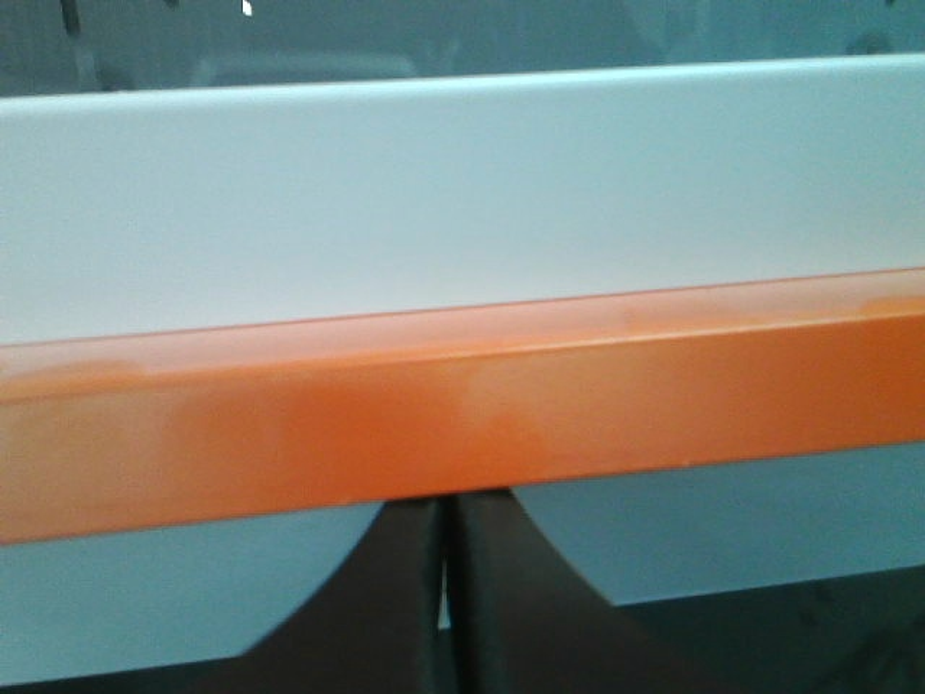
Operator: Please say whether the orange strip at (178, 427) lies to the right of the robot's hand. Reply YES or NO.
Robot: NO.
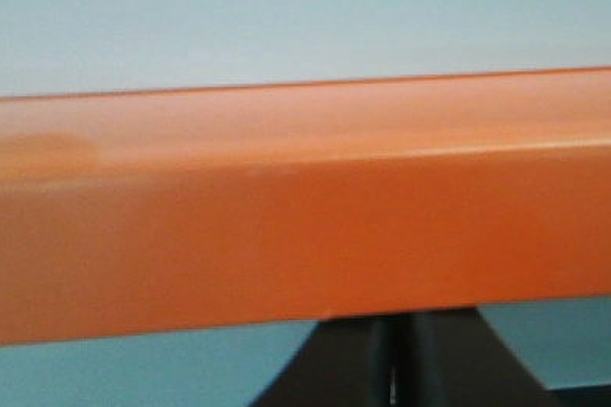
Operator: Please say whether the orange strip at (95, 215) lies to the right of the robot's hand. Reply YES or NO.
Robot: NO.
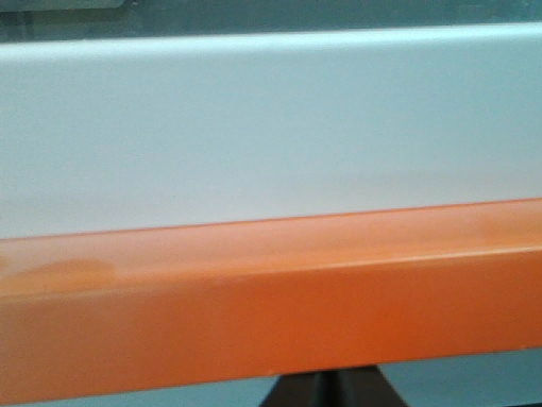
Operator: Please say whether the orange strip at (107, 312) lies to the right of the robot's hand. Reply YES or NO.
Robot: NO.
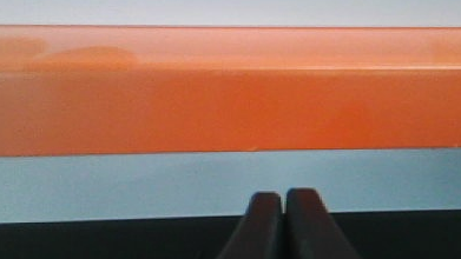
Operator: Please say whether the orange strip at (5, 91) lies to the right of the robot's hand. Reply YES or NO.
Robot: NO.
